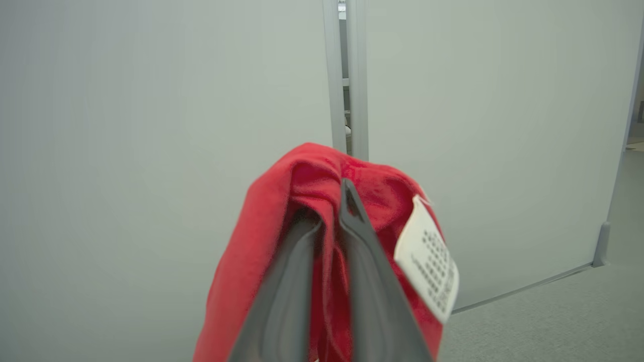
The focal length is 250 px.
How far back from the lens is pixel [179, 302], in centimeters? 51.7
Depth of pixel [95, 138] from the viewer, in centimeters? 41.2
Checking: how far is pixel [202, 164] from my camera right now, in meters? 0.449
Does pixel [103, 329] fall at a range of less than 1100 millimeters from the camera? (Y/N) Y
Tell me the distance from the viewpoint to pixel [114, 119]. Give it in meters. 0.409
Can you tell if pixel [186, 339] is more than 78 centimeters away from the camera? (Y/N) N
